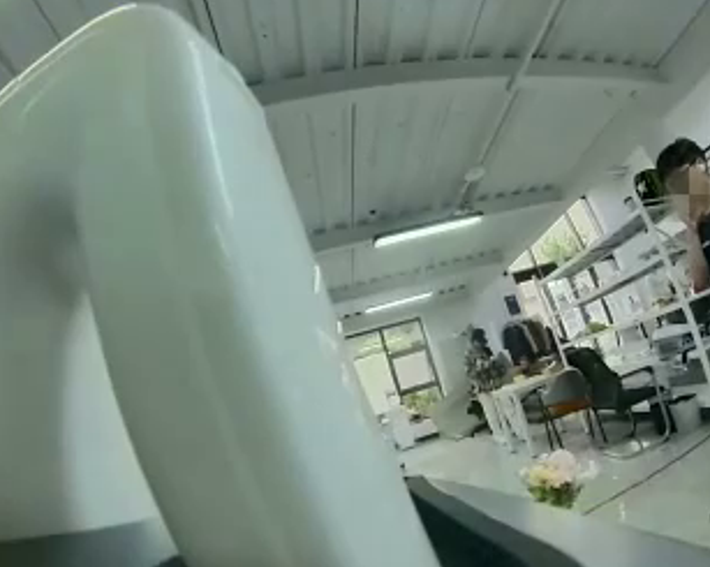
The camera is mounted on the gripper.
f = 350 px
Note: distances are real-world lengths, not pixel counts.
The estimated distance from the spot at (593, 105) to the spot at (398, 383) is 638 centimeters.
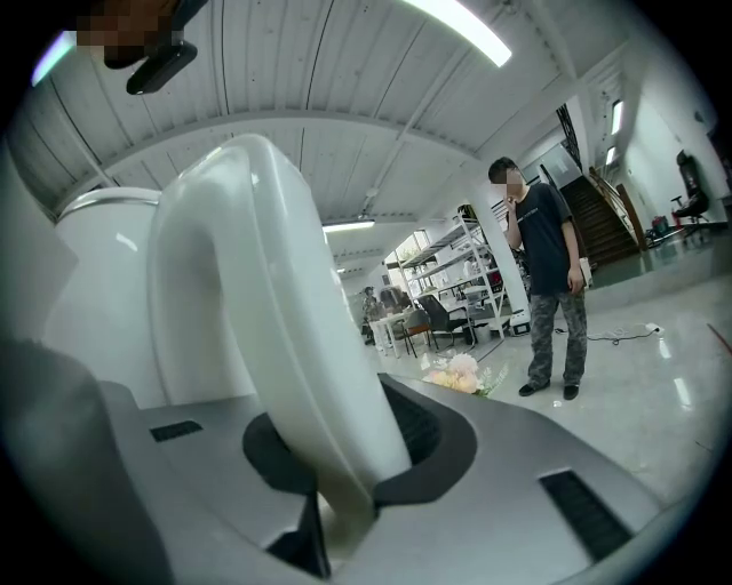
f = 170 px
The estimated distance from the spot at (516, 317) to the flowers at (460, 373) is 366 centimeters.
